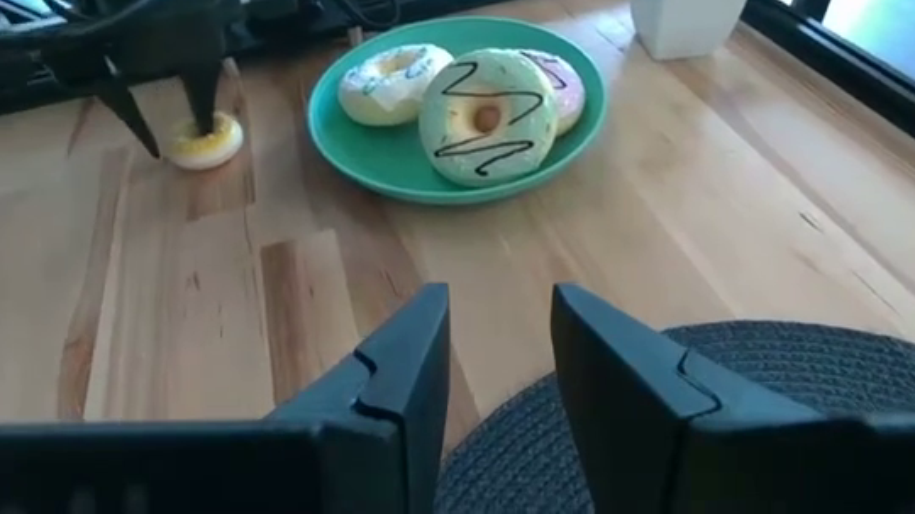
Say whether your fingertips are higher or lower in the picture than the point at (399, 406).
Higher
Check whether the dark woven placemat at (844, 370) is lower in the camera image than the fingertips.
Yes
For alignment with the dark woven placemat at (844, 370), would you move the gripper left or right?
Right
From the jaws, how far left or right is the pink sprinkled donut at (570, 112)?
Right by 6.0 cm
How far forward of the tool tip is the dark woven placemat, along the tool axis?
10.6 cm
